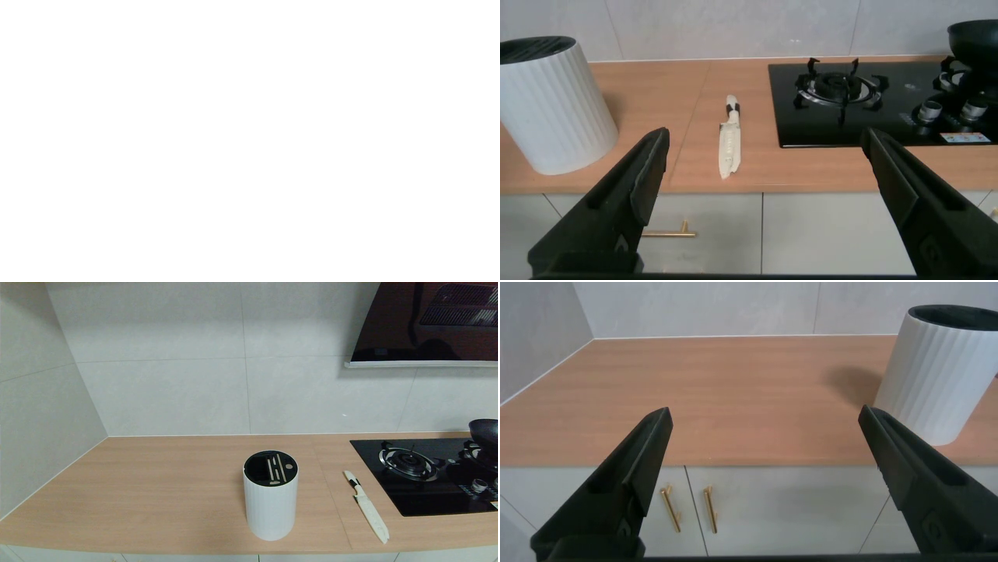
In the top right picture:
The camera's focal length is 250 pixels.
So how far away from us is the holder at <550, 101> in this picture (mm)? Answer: The holder at <550, 101> sits about 385 millimeters away.
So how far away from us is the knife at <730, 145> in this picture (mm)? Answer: The knife at <730, 145> sits about 463 millimeters away.
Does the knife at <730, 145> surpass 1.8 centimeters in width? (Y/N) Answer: Y
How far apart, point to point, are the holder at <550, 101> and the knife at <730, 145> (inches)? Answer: About 11.4 inches, straight-line.
